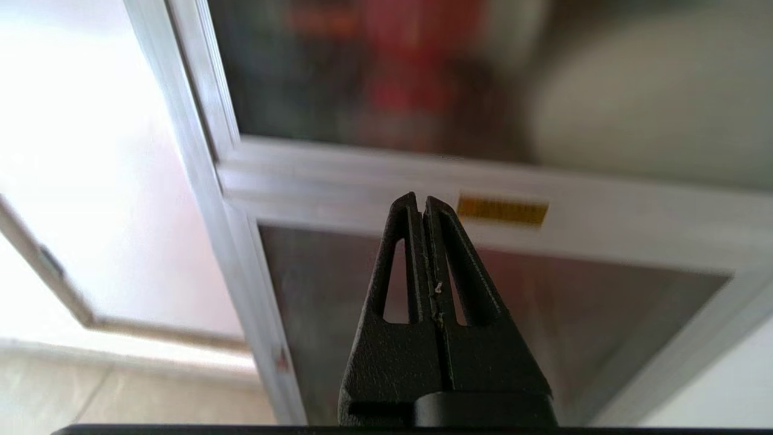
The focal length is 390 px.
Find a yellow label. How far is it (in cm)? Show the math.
Position in the image: (502, 210)
Edges: (457, 206), (545, 215)
Size in pixels = √((545 - 457)² + (215 - 206)²) = 88 px
Actual size ≈ 9.1 cm
Depth = focal length × actual size / size in pixels = 390 × 9.1 / 88 = 40.3 cm
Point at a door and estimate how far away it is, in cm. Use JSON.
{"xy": [375, 72], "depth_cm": 33.7}
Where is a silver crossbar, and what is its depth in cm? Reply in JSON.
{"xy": [363, 181], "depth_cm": 40.7}
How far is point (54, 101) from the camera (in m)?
0.645
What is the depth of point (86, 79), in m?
0.612
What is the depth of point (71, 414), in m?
1.104
